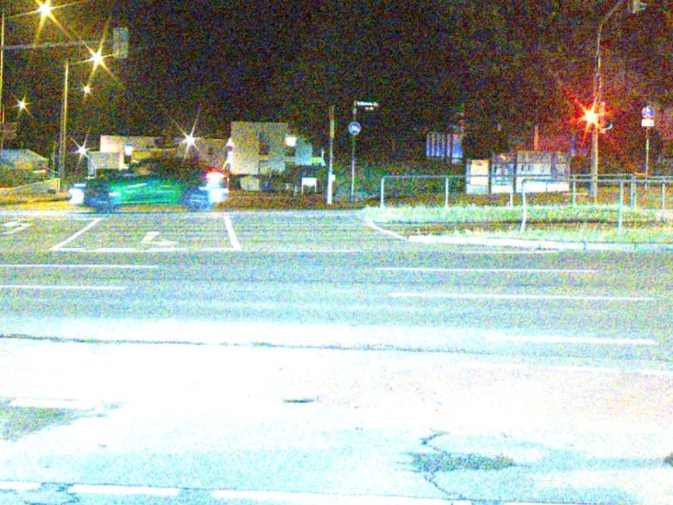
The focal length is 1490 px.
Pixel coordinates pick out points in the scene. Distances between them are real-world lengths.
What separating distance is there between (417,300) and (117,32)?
37.8 metres

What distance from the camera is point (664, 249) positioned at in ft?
75.9

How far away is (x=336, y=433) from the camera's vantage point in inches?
336

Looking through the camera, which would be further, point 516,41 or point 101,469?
point 516,41

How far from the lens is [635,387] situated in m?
10.7

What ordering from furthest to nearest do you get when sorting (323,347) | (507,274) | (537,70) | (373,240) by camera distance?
1. (537,70)
2. (373,240)
3. (507,274)
4. (323,347)

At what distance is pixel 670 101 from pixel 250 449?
170 feet

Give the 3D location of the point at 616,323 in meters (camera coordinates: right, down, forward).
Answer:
(2.72, 0.65, 14.59)

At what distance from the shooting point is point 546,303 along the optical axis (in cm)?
1617

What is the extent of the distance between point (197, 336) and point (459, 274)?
7054 mm

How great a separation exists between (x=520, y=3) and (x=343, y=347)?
41126mm

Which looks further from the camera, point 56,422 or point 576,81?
point 576,81

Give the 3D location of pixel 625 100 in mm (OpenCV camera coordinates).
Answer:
(9978, -4989, 51196)

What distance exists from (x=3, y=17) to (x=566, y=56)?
27.0 m

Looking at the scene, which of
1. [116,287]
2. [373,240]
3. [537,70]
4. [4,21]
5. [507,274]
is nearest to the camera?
[116,287]

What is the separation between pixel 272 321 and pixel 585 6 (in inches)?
1502

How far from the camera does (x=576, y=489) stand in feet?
24.3

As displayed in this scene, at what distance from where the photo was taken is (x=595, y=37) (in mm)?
53278

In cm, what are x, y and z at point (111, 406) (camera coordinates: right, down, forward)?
(-139, 90, 923)

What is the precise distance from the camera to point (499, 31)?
167 ft

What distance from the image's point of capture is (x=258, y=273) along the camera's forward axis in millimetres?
19371

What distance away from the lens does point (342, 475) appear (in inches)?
295

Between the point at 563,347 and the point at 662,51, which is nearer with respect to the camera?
the point at 563,347
